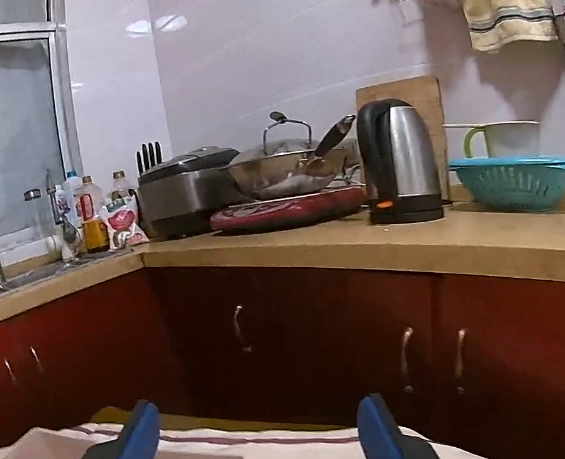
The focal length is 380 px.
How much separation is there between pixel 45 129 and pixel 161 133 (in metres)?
0.533

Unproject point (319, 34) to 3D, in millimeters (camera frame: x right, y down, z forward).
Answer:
(125, -645, 1131)

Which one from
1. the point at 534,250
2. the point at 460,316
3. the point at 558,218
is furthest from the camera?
the point at 558,218

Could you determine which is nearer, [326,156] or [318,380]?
[318,380]

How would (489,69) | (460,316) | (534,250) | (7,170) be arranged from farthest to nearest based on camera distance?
(7,170)
(489,69)
(460,316)
(534,250)

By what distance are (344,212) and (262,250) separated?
31.0 centimetres

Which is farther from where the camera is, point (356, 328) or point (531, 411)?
point (356, 328)

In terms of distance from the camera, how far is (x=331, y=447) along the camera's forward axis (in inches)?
15.27

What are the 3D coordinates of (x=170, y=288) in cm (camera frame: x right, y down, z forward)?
(-27.2, 13.7, 89.2)

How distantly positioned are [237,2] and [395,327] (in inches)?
52.50

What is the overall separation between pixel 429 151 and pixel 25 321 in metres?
0.895

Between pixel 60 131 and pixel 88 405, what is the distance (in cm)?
119.6

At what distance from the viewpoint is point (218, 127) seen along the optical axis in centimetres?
149.1

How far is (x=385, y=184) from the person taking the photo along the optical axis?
25.95 inches

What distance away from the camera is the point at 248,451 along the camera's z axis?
39.9 centimetres

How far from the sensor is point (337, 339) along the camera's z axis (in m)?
0.600

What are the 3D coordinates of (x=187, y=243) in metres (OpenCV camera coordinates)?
(-0.227, 0.031, 0.898)

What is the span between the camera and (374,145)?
647 millimetres

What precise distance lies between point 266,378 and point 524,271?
53.7 centimetres

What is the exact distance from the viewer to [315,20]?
44.32 inches

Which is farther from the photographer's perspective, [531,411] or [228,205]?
[228,205]

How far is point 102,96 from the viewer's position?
1.451 m

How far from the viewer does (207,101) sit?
1.505m
